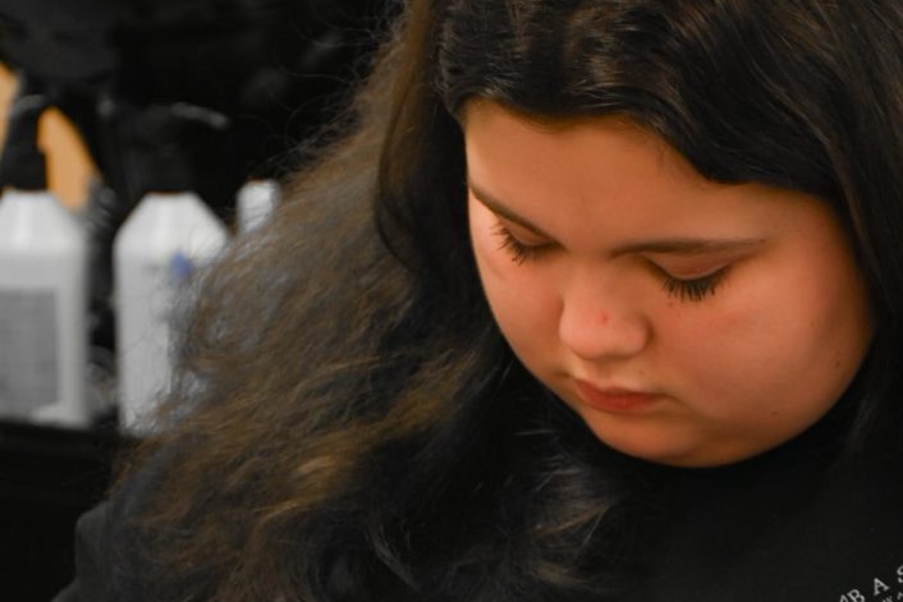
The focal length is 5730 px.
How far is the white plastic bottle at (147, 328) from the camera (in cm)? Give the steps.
Opposite edges: (207, 206), (121, 426)
Physical span ≈ 11.8 cm
Span in the image = √((207 - 121)² + (426 - 206)²) = 236 px
Depth = focal length × physical span / span in the image = 5730 × 11.8 / 236 = 286.5 cm
